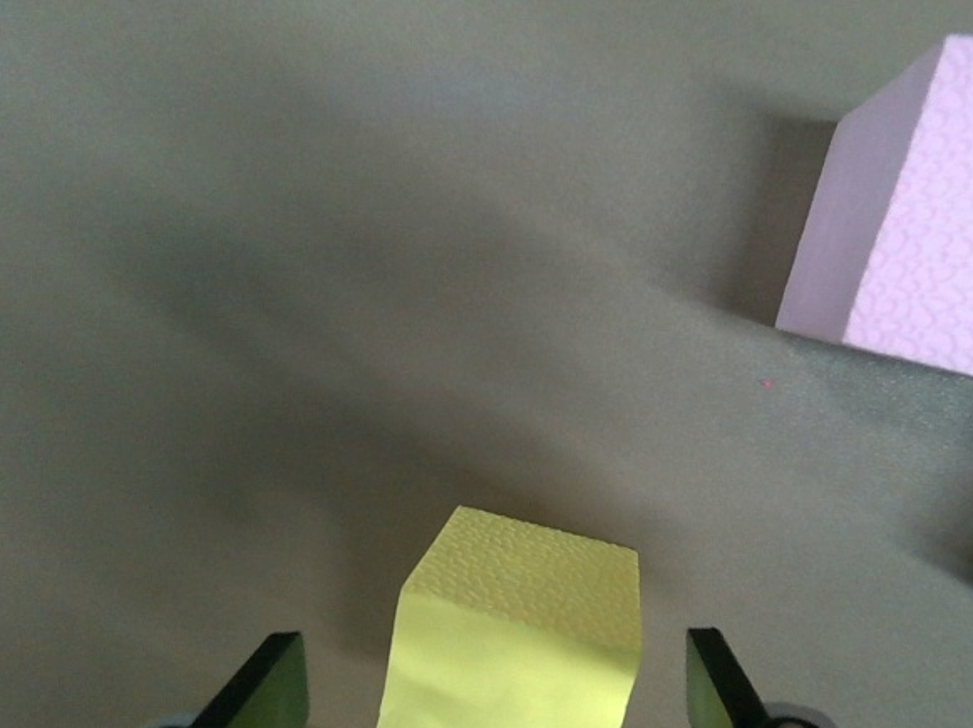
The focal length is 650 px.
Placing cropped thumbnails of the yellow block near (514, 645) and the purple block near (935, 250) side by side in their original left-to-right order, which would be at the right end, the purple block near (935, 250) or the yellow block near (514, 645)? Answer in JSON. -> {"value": "the purple block"}
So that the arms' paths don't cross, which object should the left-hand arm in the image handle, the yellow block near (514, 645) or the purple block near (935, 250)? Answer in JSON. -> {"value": "the yellow block"}
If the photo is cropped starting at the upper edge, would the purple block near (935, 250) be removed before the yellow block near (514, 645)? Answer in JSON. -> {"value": "yes"}
